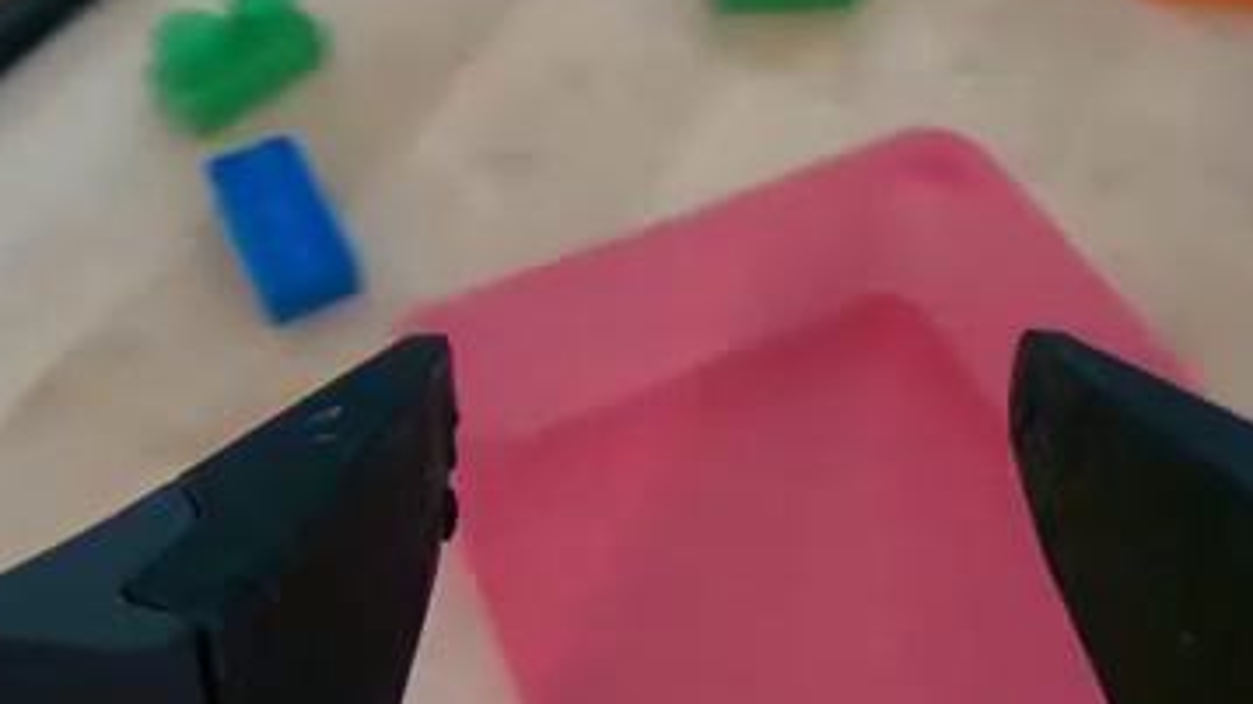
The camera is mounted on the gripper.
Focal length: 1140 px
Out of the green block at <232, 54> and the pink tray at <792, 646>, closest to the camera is the pink tray.
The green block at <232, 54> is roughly 1.5 inches across.
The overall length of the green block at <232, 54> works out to 2.4 inches.
